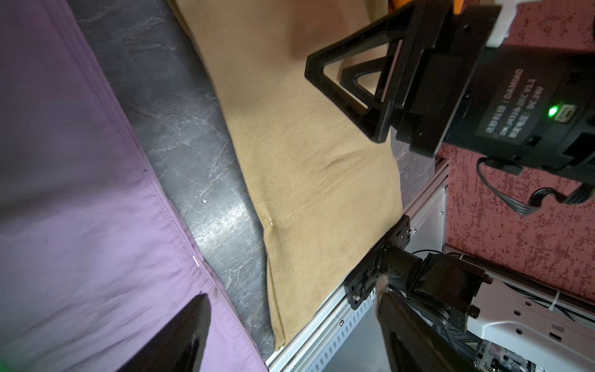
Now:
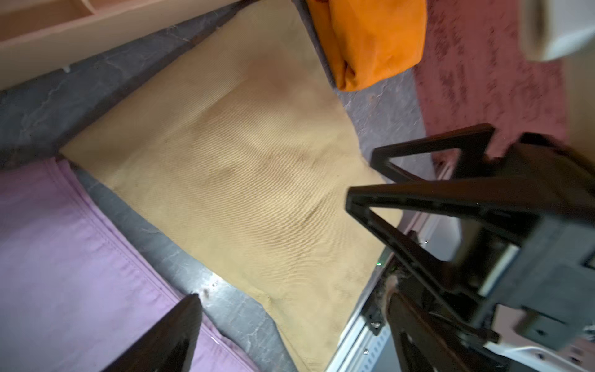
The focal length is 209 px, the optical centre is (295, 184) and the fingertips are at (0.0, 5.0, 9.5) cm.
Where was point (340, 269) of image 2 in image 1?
[339, 236]
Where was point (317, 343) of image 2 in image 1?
[299, 300]
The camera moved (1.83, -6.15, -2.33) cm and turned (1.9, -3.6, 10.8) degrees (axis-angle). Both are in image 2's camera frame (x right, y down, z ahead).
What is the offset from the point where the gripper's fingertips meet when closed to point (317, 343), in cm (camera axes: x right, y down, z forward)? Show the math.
In image 1: (299, 300)
Lens distortion: small
Corrected for the turn = (299, 300) rotated by (-1.9, 3.6, -10.8) degrees = (335, 306)
Shift in y = 306 − 343 = -37 px
Pixels from centre = 306 − 184 = 122 px
Depth = (focal length × move down − pixels from centre × move ahead) ÷ shift = (209 × (-6.15) − 122 × (-2.33)) ÷ (-37) = (-1285.35 − (-284.26)) ÷ (-37) = -1001.09 ÷ (-37) = 27.1 cm
Right of the camera ≈ 2.8 cm
Down from the camera ≈ 19.5 cm
Offset = (right, down, depth) − fingertips = (2.8, 19.5, 27.1) − (0.0, 5.0, 9.5) = (2.8, 14.5, 17.6) cm
Between the fingers? no
